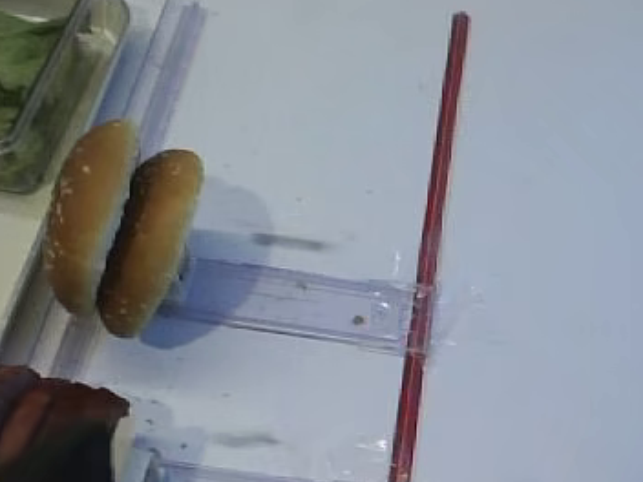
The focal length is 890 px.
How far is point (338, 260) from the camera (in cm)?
48.0
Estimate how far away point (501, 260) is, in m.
0.490
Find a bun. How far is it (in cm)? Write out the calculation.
Position in the image: (167, 181)
Edges: (120, 336), (178, 150)
Span in the image = sqrt((178 - 120)^2 + (336 - 150)^2) = 195 px
Physical span: about 8.9 cm
Depth = focal length * physical span / span in the image = 890 * 8.9 / 195 = 40.6 cm
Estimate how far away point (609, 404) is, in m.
0.451
